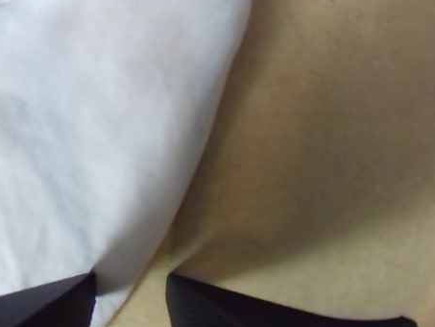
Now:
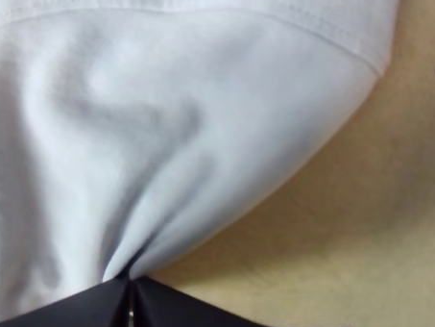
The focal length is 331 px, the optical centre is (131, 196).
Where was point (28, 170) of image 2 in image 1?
out of view
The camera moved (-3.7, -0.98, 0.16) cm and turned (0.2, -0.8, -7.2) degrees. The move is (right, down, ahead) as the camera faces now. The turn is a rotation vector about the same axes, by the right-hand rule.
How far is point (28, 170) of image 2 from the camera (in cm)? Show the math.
Same point in image 1: out of view, so can't triangulate
Estimated depth ≈ 9.8 cm
